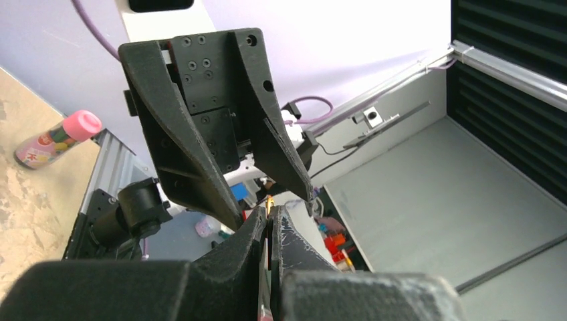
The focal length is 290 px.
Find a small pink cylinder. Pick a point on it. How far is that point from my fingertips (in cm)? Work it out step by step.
Where the fingertips would meet: at (272, 212), depth ≈ 14.8 cm
Small pink cylinder: at (40, 150), depth ≈ 44.5 cm
Forward = object depth - fingertip depth = 44.5 - 14.8 = 29.7 cm
Right of the fingertips ≈ -38.0 cm
Down from the fingertips ≈ -4.6 cm
Straight-line distance = √(forward² + right² + down²) = √(29.7² + (-38.0)² + (-4.6)²) = 48.4 cm
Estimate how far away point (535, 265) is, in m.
2.399
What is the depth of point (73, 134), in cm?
44.6
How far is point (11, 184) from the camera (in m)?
0.421
